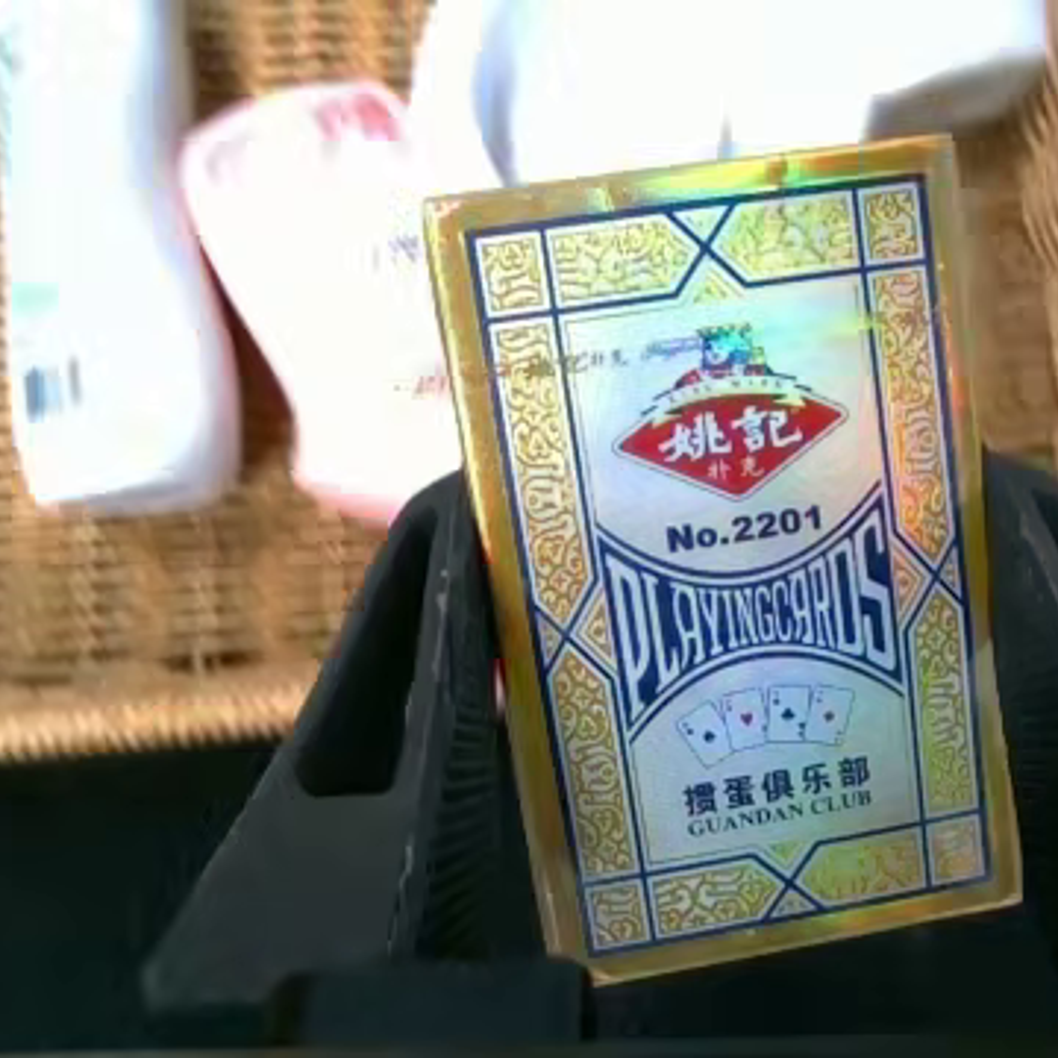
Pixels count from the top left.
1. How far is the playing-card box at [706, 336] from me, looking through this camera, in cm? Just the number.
10.9
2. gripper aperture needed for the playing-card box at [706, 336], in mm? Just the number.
59
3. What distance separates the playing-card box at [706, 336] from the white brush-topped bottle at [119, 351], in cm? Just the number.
13.7
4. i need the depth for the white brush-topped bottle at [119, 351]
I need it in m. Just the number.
0.187
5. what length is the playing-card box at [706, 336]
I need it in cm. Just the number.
9.4
